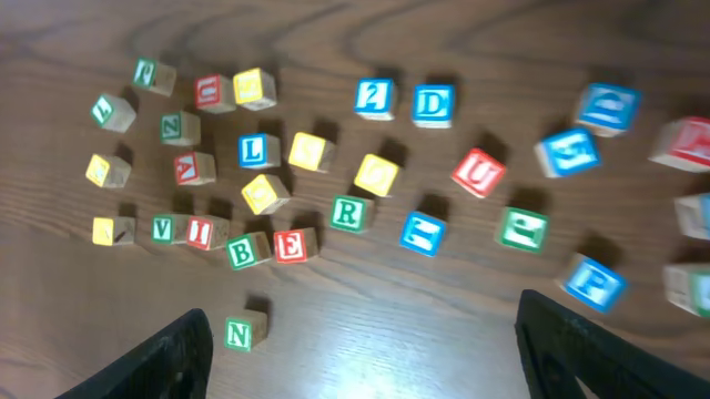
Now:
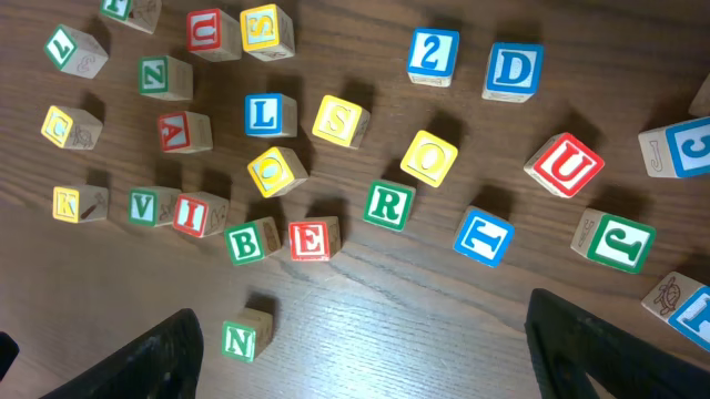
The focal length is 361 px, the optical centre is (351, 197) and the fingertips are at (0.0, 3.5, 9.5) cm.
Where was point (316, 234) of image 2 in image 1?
[295, 240]
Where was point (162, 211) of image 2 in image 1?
[177, 231]
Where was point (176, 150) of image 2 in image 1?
[188, 182]
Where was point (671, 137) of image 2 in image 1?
[548, 146]
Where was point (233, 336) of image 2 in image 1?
[234, 330]
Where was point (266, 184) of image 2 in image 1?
[256, 204]
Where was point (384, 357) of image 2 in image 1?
[358, 343]
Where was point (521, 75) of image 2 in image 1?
[439, 108]
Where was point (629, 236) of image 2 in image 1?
[529, 224]
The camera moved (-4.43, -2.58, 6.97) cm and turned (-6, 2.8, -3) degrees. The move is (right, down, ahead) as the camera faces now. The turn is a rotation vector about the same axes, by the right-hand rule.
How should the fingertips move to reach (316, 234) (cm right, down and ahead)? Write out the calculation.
Same point in image 1: (295, 240)
Lens distortion: small
With the camera's turn undone = (295, 240) rotated by (6, -2.8, 3) degrees = (276, 199)
Parallax in x = 276 - 316 = -40 px
Pixels from centre = 276 - 351 = -75 px
Depth = (focal length * move right - pixels from centre * move ahead) / parallax = (361 * (-4.43) - (-75) * 6.97) / (-40) = (-1599.23 - (-522.75)) / (-40) = -1076.48 / (-40) = 26.9 cm
Right of the camera = (x - centre x) * depth / focal length = (316 - 351) * 26.9 / 361 = -2.6 cm
Down from the camera = (y - centre y) * depth / focal length = (234 - 197) * 26.9 / 361 = 2.8 cm
Offset = (right, down, depth) - fingertips = (-2.6, 2.8, 26.9) - (0.0, 3.5, 9.5) = (-2.6, -0.7, 17.4) cm
Between the fingers? no
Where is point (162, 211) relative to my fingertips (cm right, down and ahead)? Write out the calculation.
Same point in image 1: (177, 231)
Lens distortion: small
With the camera's turn undone = (177, 231) rotated by (6, -2.8, 3) degrees = (155, 184)
Parallax in y = 184 - 211 = -27 px
Pixels from centre = 184 - 197 = -13 px
Depth = (focal length * move down - pixels from centre * move ahead) / parallax = (361 * (-2.58) - (-13) * 6.97) / (-27) = (-931.38 - (-90.61)) / (-27) = -840.77 / (-27) = 31.1 cm
Right of the camera = (x - centre x) * depth / focal length = (162 - 351) * 31.1 / 361 = -16.3 cm
Down from the camera = (y - centre y) * depth / focal length = (211 - 197) * 31.1 / 361 = 1.2 cm
Offset = (right, down, depth) - fingertips = (-16.3, 1.2, 31.1) - (0.0, 3.5, 9.5) = (-16.3, -2.3, 21.6) cm
Between the fingers? no
